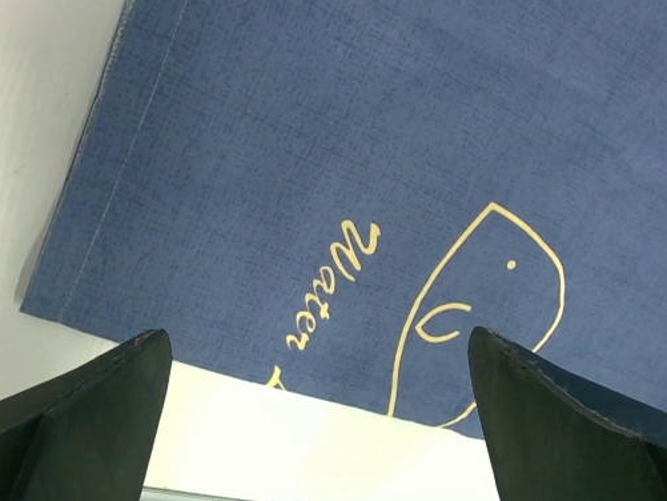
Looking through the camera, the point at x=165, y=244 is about 26.5 centimetres away.
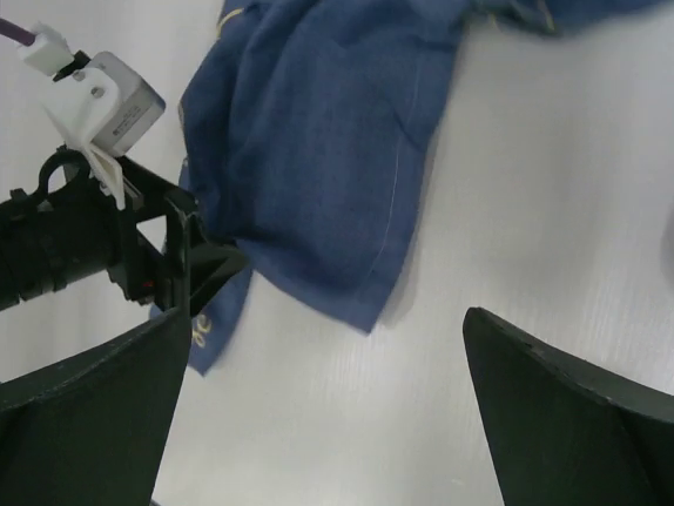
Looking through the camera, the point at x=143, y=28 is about 44.4 centimetres away.
